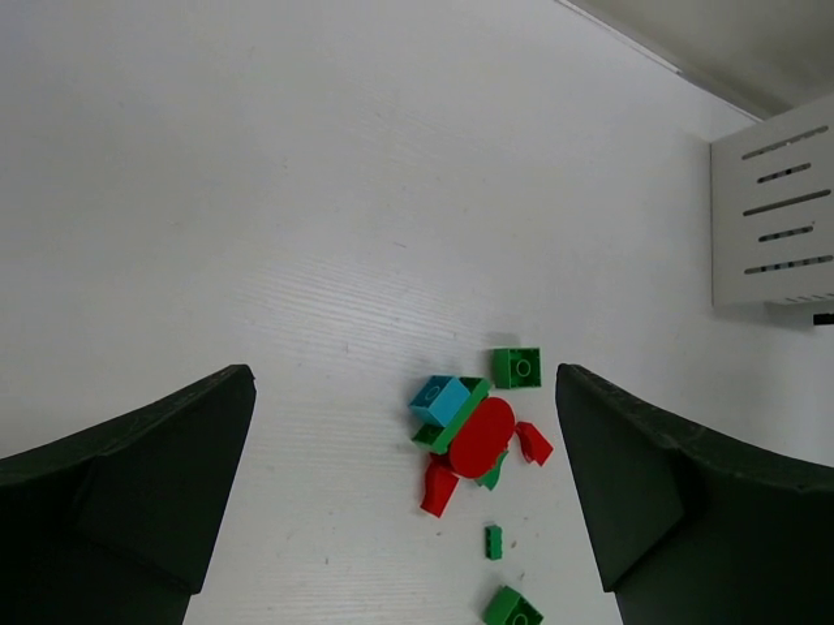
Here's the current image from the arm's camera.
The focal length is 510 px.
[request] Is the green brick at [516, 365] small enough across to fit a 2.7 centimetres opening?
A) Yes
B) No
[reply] B
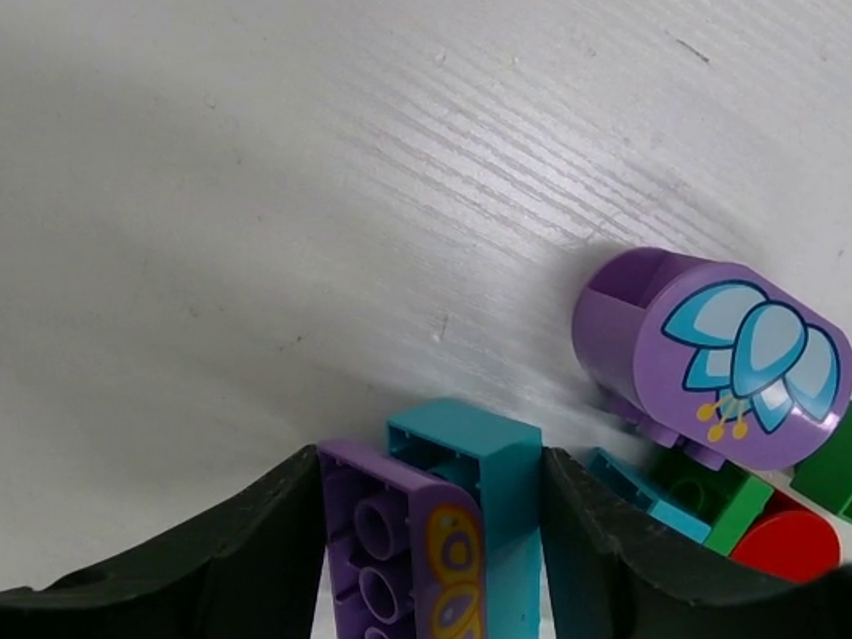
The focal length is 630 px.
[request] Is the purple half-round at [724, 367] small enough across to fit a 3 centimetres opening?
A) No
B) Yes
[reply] A
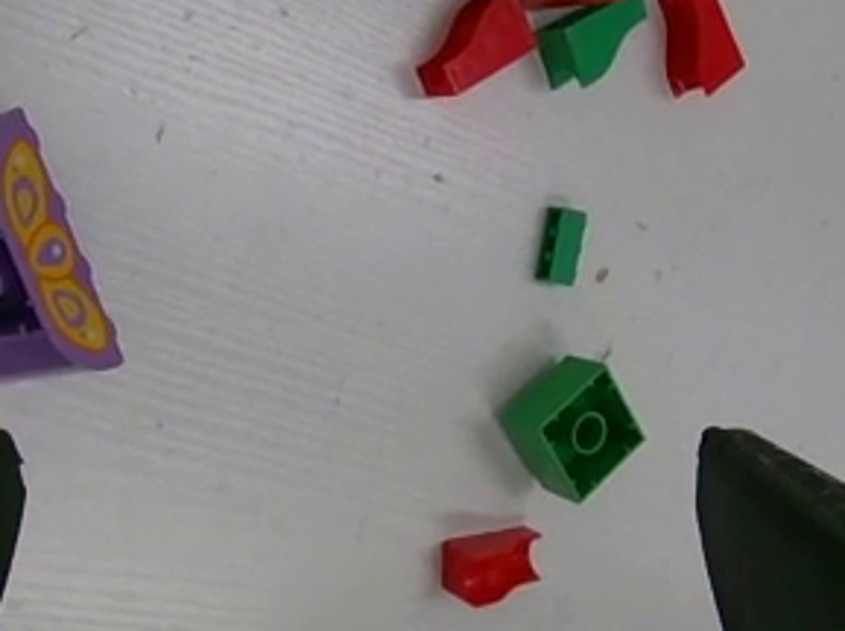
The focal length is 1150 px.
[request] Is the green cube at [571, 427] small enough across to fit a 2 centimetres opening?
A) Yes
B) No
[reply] B
